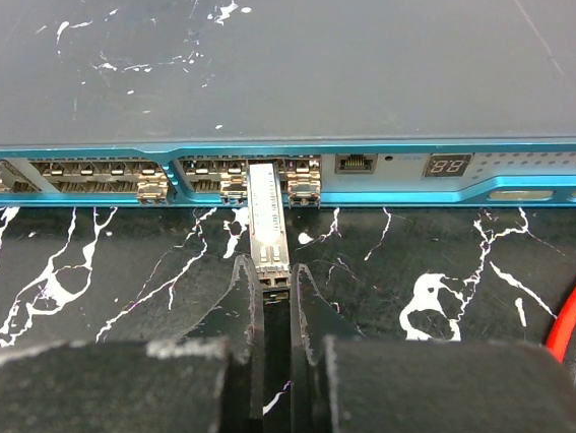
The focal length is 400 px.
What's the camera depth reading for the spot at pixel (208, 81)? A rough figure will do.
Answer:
0.17 metres
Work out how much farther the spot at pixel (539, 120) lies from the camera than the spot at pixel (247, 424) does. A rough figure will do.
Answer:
0.08 metres
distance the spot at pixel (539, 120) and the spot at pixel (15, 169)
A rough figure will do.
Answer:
0.21 metres
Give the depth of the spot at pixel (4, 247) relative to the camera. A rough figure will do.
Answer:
0.19 metres
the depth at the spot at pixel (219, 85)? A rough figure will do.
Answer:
0.17 metres
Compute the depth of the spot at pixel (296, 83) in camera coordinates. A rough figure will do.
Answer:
0.16 metres
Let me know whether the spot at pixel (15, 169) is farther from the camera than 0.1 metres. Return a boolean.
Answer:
true
